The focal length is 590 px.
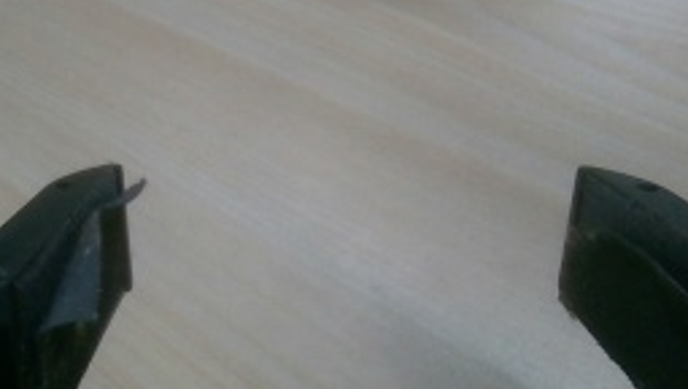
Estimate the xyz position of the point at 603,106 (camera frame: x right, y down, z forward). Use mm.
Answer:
(76, -26, 179)

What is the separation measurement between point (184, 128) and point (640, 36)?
0.149 metres

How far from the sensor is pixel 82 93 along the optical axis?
20.5 cm

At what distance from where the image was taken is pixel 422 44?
0.199 meters

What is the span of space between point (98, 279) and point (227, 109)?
118 mm

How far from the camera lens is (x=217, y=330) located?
156 mm

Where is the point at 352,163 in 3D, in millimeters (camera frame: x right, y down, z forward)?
(2, -10, 178)

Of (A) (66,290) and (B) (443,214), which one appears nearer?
(A) (66,290)

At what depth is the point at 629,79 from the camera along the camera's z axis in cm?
18.3

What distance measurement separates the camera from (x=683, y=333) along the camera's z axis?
7.8 centimetres

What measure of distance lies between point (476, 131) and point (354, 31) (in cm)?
5.8

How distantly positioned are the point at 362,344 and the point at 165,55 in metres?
0.128

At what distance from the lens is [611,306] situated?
0.299 ft

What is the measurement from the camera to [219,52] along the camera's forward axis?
0.207m

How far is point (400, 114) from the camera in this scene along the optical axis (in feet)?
0.608

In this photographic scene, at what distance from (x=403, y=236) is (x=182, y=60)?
105 millimetres

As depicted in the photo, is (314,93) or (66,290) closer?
(66,290)

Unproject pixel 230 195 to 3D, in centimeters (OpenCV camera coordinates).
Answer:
(-3.5, 0.0, 17.7)

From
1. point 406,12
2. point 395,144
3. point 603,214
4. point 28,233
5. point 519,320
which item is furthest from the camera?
point 406,12

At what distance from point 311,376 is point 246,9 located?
13.7 centimetres

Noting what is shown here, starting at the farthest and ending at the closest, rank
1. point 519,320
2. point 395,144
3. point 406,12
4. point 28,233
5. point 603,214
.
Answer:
point 406,12, point 395,144, point 519,320, point 603,214, point 28,233

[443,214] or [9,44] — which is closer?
[443,214]

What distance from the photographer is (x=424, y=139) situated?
180mm
